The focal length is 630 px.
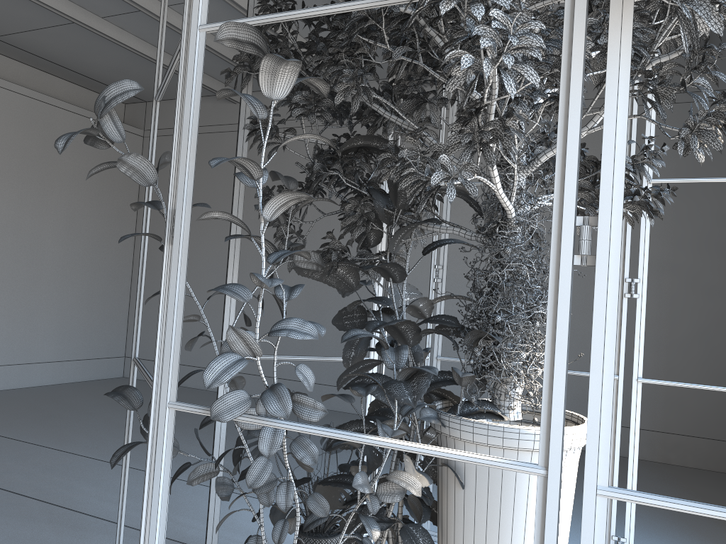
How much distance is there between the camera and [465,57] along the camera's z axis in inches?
54.4

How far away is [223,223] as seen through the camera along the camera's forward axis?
910 centimetres

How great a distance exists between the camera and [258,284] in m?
1.56

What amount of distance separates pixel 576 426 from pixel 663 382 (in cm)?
159

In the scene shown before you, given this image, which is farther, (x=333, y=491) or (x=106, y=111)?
(x=333, y=491)

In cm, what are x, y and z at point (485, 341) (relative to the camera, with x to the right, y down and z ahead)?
(43, 25, 223)

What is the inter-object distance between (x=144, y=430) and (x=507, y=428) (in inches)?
50.1

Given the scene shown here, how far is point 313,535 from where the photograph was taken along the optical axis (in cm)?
285

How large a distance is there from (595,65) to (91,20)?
232 inches

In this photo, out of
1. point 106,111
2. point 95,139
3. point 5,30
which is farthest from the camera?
point 5,30

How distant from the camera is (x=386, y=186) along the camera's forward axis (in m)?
3.33

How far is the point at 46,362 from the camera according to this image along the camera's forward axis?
27.9 ft

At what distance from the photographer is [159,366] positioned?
1879 millimetres

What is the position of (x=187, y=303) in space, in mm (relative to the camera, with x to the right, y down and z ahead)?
(-2591, 466, 9282)

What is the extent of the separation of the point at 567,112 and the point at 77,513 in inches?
153

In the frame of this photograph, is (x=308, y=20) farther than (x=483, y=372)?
Yes

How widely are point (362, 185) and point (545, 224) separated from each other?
496 centimetres

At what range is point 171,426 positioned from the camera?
1824mm

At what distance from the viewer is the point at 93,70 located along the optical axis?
8.59 meters

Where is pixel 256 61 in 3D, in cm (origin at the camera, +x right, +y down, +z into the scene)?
(-47, -94, 279)

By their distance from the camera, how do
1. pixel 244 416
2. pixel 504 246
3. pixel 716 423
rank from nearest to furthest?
pixel 244 416
pixel 504 246
pixel 716 423

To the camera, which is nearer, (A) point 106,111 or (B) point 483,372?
(A) point 106,111

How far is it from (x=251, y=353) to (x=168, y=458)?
465mm
